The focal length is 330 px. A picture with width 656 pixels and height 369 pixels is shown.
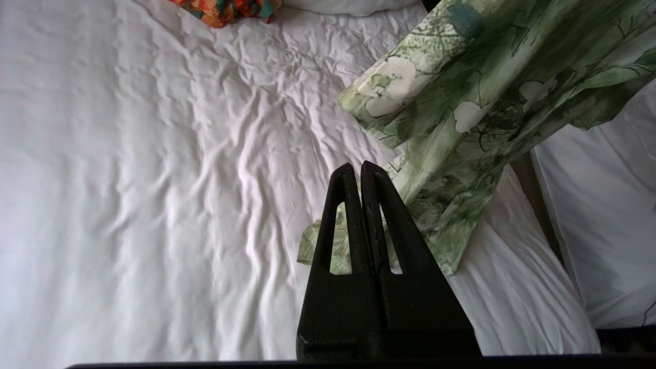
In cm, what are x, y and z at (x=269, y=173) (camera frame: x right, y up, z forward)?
(-11.3, 2.8, 63.3)

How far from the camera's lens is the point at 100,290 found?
445 mm

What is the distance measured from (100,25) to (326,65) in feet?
1.636

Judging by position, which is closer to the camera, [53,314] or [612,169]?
[53,314]

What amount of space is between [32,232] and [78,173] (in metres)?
0.105

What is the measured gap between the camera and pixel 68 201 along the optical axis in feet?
1.594

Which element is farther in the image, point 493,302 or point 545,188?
point 545,188

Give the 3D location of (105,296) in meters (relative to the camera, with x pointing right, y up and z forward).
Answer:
(-0.302, -0.148, 0.443)

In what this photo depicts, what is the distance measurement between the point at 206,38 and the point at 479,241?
768 millimetres

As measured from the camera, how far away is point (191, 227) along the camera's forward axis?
0.532 meters

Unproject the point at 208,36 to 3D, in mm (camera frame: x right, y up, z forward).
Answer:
(-279, 353, 764)

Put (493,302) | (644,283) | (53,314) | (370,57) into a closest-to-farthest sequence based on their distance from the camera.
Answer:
(53,314) → (493,302) → (370,57) → (644,283)

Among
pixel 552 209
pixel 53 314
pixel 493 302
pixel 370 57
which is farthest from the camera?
pixel 552 209

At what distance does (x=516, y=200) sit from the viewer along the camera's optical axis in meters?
0.841

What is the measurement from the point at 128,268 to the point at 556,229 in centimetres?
143.9

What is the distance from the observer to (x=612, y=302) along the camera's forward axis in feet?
3.708

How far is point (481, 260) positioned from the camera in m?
0.700

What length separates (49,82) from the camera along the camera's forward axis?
1.861ft

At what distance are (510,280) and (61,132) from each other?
2.910ft

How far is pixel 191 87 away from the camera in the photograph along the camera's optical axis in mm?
668

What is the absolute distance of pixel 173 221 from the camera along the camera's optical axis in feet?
1.730

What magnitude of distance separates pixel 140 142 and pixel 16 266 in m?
0.246

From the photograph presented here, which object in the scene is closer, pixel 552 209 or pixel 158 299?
pixel 158 299
